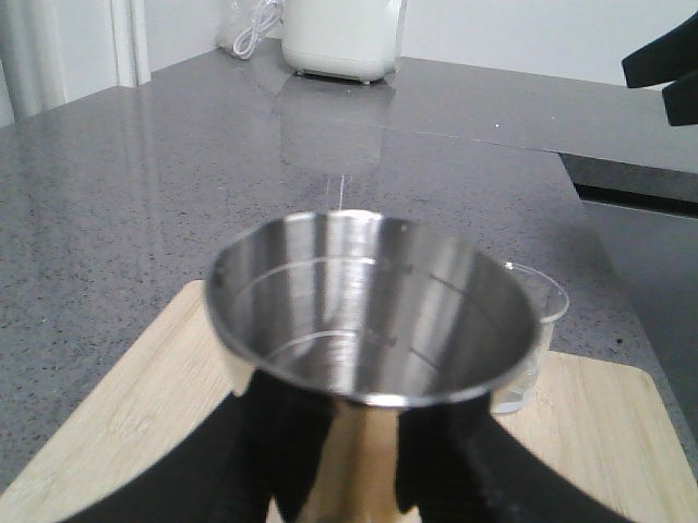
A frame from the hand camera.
(1) Along the viewing direction, how far away is the surface at (279, 457)?
Solution: Around 75 mm
(2) Compare the depth of the surface at (38, 369) and the surface at (312, 457). Which is farther?
Solution: The surface at (38, 369)
(3) Looking at this photo, would you say the surface at (267, 340) is nearer to the camera than the surface at (491, 399)? (Y/N)
Solution: N
(4) From where this photo was taken, how far away is the surface at (663, 420)?
Solution: Around 274 mm
(5) I want to know how far the surface at (279, 457) is from the surface at (312, 457).
Solution: Around 8 mm
(6) Range to the surface at (389, 471)?
Solution: Around 70 mm
